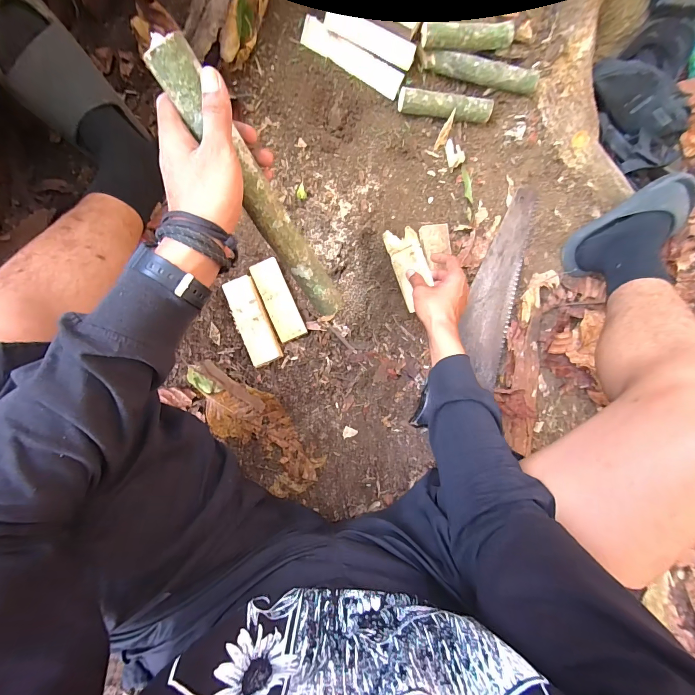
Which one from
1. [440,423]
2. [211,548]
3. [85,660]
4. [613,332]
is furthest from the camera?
[613,332]

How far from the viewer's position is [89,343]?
23.4cm

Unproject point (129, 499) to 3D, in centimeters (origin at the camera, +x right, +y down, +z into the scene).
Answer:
(-20.6, 14.4, 31.9)

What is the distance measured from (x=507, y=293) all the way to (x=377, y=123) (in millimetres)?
403

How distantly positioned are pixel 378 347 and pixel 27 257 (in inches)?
19.56

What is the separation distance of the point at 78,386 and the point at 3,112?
78.8cm

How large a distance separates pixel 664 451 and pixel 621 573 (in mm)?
125

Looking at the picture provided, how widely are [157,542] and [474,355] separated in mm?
552

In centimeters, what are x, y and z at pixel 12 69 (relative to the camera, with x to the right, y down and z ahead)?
(-45.3, -37.6, 45.5)

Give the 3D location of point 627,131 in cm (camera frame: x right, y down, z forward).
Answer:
(60.4, -46.7, 72.6)

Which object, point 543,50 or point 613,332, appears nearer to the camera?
point 613,332

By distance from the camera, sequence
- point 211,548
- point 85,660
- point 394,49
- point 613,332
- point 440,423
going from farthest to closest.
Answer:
1. point 394,49
2. point 613,332
3. point 440,423
4. point 211,548
5. point 85,660

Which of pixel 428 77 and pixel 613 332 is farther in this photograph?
pixel 428 77

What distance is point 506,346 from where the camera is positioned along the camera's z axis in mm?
642

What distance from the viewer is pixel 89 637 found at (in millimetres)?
208

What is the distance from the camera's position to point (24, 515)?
219mm

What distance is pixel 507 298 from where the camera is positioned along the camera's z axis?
65.2 cm

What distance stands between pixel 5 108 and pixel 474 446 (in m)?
1.018

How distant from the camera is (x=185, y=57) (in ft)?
0.857

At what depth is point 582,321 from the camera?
64.3 centimetres

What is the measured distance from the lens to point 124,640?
12.80 inches

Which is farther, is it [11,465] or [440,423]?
[440,423]

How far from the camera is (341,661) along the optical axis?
9.72 inches
